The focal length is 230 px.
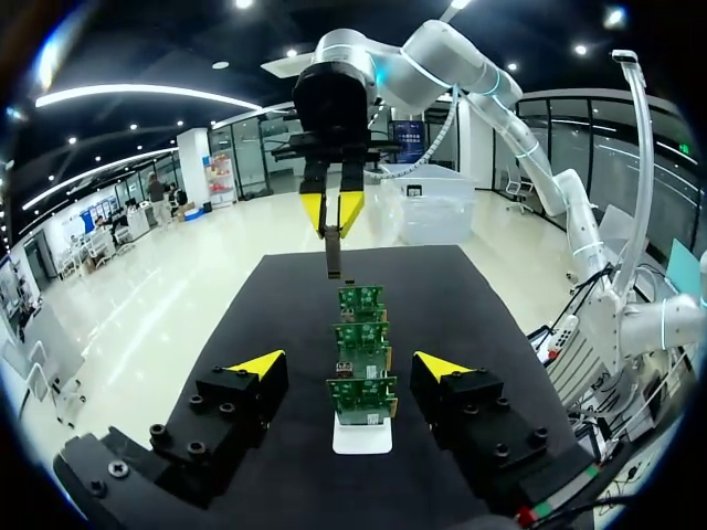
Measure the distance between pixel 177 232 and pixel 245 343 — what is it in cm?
535.4

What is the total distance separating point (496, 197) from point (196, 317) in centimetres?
630.9

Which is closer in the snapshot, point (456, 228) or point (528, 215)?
point (456, 228)

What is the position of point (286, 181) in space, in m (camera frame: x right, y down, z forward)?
(-1.706, -2.155, 5.284)

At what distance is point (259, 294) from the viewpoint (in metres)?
0.585

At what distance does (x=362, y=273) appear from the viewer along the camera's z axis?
653 mm

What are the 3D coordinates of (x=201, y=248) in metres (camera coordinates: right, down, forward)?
(-2.426, -0.315, 3.076)

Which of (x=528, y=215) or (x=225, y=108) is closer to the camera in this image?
(x=528, y=215)

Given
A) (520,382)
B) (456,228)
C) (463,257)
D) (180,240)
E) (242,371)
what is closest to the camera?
(242,371)

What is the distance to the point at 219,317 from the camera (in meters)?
1.712

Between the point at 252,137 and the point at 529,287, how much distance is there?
6384 mm

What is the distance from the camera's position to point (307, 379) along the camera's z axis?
35.8 centimetres

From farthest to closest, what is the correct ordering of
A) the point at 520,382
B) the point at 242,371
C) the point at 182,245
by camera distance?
1. the point at 182,245
2. the point at 520,382
3. the point at 242,371

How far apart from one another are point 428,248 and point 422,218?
1765 mm

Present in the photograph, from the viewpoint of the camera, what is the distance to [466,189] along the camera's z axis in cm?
226.8

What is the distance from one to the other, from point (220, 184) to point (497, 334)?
6420 millimetres

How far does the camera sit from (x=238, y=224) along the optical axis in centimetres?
391.7

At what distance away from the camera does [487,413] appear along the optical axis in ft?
0.185

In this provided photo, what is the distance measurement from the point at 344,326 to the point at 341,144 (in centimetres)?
19.9

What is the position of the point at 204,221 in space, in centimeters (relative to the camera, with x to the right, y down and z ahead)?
(-346.4, -109.3, 445.6)

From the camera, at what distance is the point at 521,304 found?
5.256ft

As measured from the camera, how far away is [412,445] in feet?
0.797

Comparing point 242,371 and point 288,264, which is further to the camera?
point 288,264
